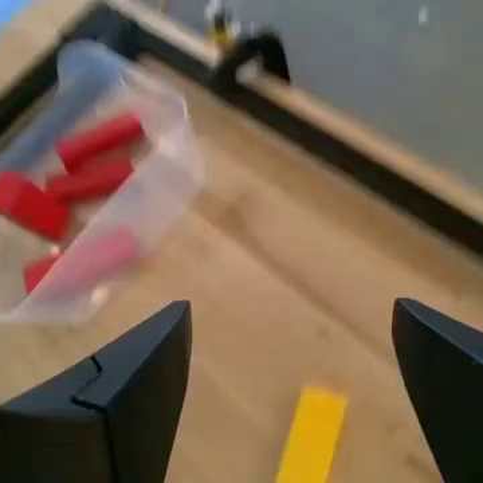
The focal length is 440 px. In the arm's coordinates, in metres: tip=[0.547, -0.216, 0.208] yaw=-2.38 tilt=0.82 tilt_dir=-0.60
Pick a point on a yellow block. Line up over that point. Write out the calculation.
Yellow block: pixel (317, 424)
Going straight down, the gripper lands at: (337, 394)
Gap right in the image ≈ -0.014 m
Gap up in the image ≈ -0.018 m
Image right, in the arm's axes = (cos(yaw), sin(yaw)) = (cos(-2.38), sin(-2.38)) = (-0.724, -0.690)
Image up, in the arm's axes = (-sin(yaw), cos(yaw)) = (0.690, -0.724)
Move = gap right × image right + gap up × image up = -0.014 × (-0.724, -0.690) + (-0.018) × (0.690, -0.724) = (-0.002, 0.023) m
Target = tip + move = (0.547, -0.216) + (-0.002, 0.023) = (0.545, -0.193) m
Length of the move = √((-0.002)² + 0.023²) = 0.023 m
Lined up before moving (within 0.02 m)? 0.023 ≥ 0.02, so no
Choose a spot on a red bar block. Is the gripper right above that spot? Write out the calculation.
Red bar block: pixel (99, 180)
Going straight down, the gripper lands at: (337, 394)
Gap right in the image ≈ -0.190 m
Gap up in the image ≈ 0.177 m
Image right, in the arm's axes = (cos(yaw), sin(yaw)) = (cos(-2.38), sin(-2.38)) = (-0.724, -0.690)
Image up, in the arm's axes = (-sin(yaw), cos(yaw)) = (0.690, -0.724)
Move = gap right × image right + gap up × image up = -0.190 × (-0.724, -0.690) + 0.177 × (0.690, -0.724) = (0.260, 0.003) m
Target = tip + move = (0.547, -0.216) + (0.260, 0.003) = (0.807, -0.213) m
Length of the move = √(0.260² + 0.003²) = 0.260 m
Lined up (within 0.02 m)? 0.260 ≥ 0.02, so no
